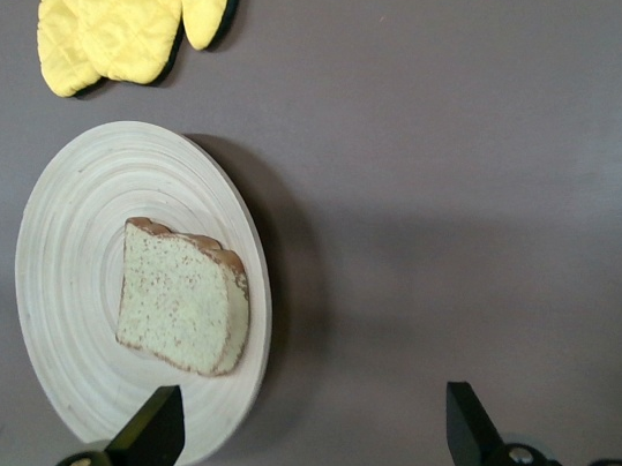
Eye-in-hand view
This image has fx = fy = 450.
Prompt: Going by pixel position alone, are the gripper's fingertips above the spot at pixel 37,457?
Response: yes

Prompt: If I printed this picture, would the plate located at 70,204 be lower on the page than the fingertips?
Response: no

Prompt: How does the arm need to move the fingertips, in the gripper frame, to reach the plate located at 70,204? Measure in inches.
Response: 9.8 left, 2.1 up, 10.7 forward

